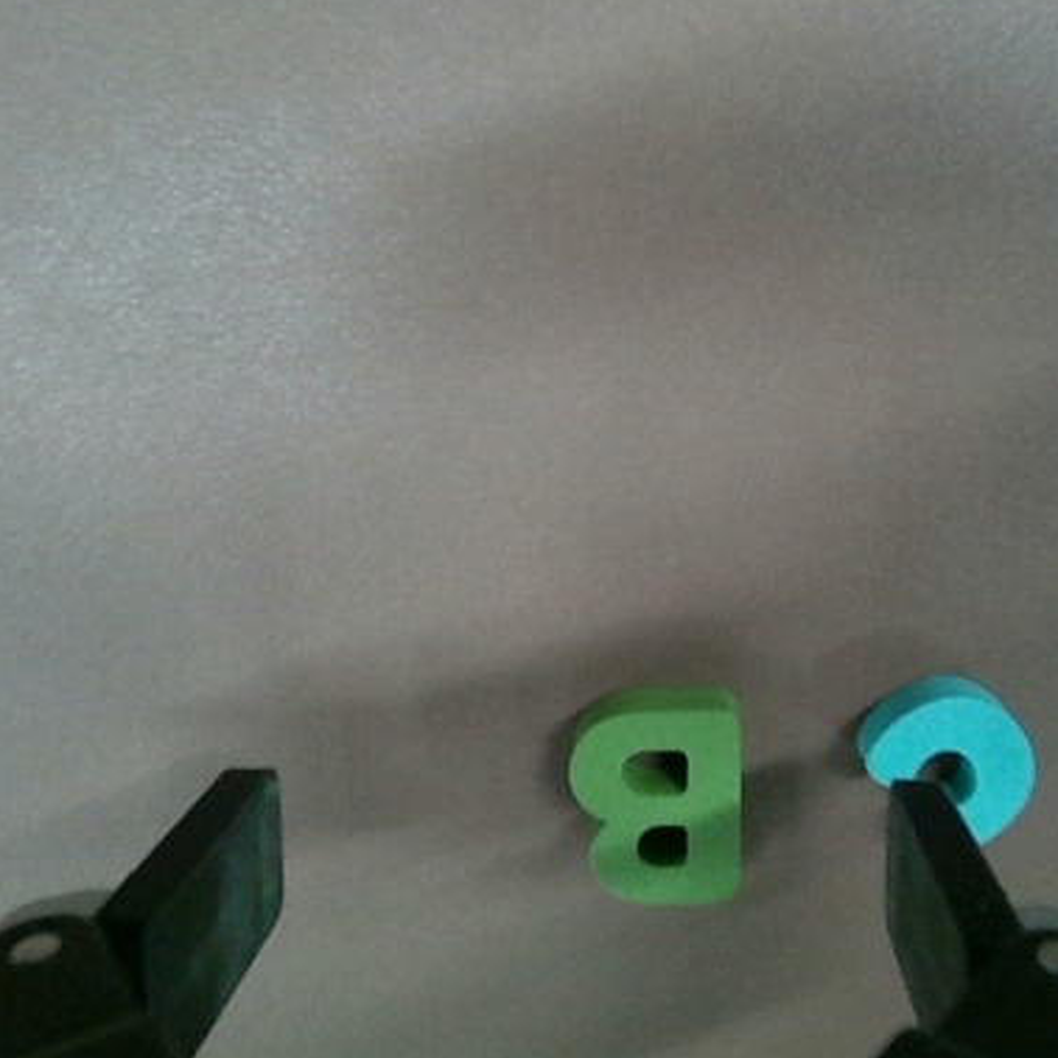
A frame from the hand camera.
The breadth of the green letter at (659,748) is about 2.4 centimeters.
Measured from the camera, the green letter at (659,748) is 16.3 centimeters away.
